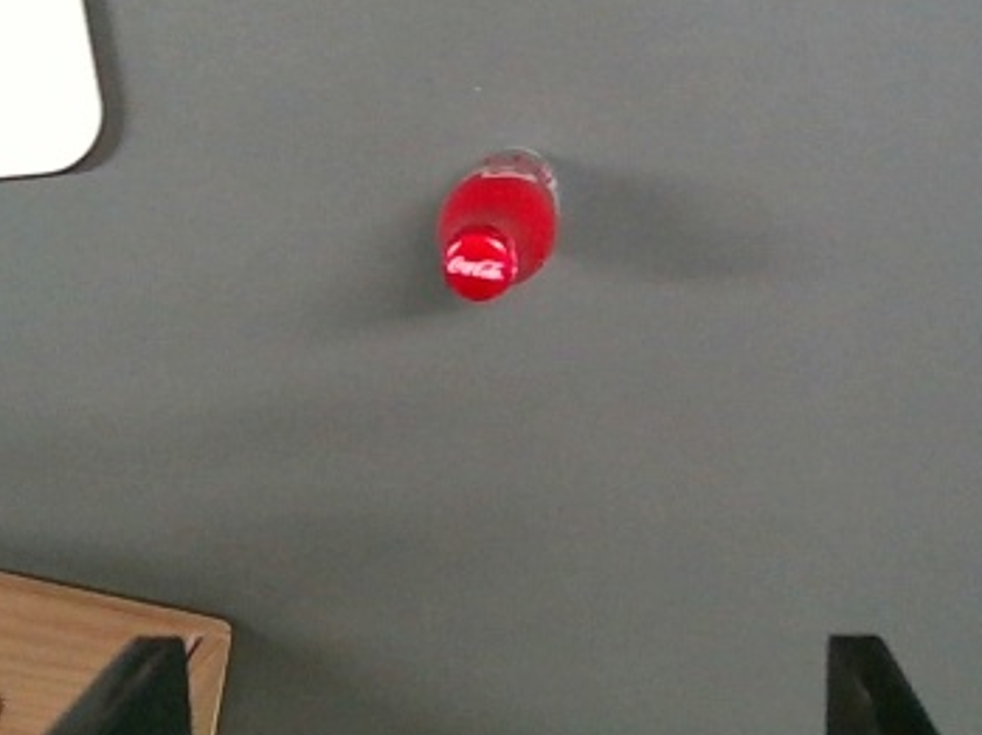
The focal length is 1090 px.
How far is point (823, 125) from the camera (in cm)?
56.7
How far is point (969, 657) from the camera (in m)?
0.635
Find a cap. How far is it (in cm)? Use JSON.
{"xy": [479, 260], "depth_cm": 40.8}
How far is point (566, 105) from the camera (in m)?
0.564
